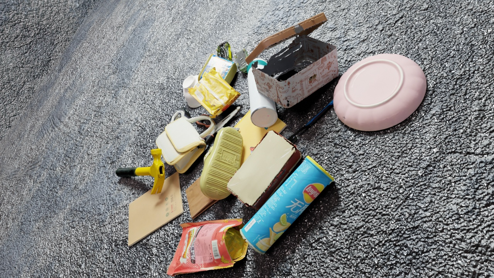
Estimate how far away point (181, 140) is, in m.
0.999
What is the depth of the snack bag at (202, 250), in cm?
80.8
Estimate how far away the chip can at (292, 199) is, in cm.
72.2
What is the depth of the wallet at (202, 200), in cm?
92.5
